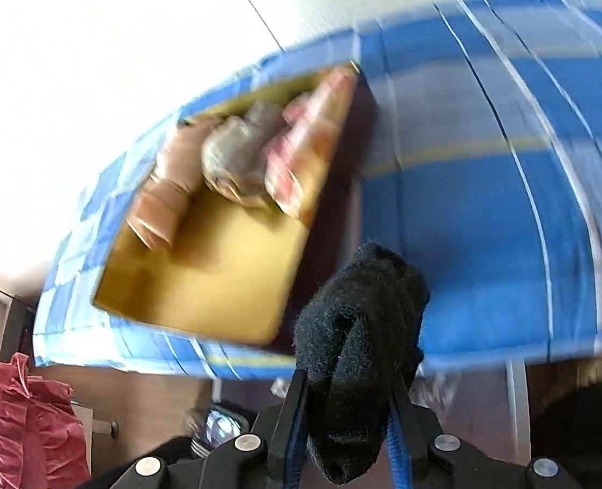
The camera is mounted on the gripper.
Q: Where along the depth axis is the rolled black sock at <361, 335>, counting from the camera?
a: 5 centimetres b: 3 centimetres c: 2 centimetres d: 10 centimetres
A: d
Q: How much greater is the camera distance to the yellow box at <224, 270> than to the spot at pixel <346, 427>?
a: 21 centimetres b: 12 centimetres
A: a
Q: camera to the blue checked bed at <542, 194> distance pls
a: 2 centimetres b: 9 centimetres c: 4 centimetres d: 19 centimetres
A: d
Q: Camera-to-spot at pixel <207, 45> range?
a: 32 centimetres b: 55 centimetres
A: b
Q: Please estimate how far the blue checked bed at <542, 194> lies from the rolled black sock at <361, 335>.
a: 30 centimetres b: 19 centimetres
A: b
Q: Looking at this photo, is the spot at pixel <101, 79> or the spot at pixel <474, 143> farther from where the picture was taken?
a: the spot at pixel <474, 143> b: the spot at pixel <101, 79>
A: b
Q: Kindly provide the distance between the yellow box at <224, 270> and the spot at pixel <590, 266>.
a: 16 centimetres b: 30 centimetres c: 57 centimetres
A: b
